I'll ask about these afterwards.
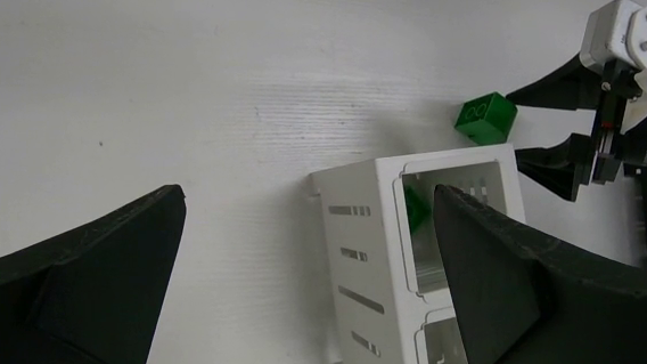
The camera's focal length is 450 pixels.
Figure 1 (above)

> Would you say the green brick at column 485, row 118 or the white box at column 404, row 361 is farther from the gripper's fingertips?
the green brick
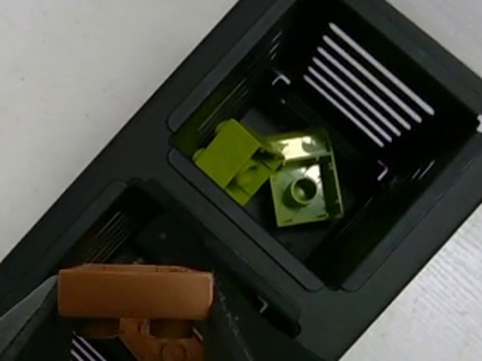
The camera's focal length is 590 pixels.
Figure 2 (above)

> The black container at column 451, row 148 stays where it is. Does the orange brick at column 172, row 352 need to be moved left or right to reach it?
right
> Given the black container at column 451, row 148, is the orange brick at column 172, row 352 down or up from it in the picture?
down
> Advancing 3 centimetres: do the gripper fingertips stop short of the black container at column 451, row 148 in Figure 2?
yes
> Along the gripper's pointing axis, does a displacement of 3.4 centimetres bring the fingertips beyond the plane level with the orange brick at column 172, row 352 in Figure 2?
no
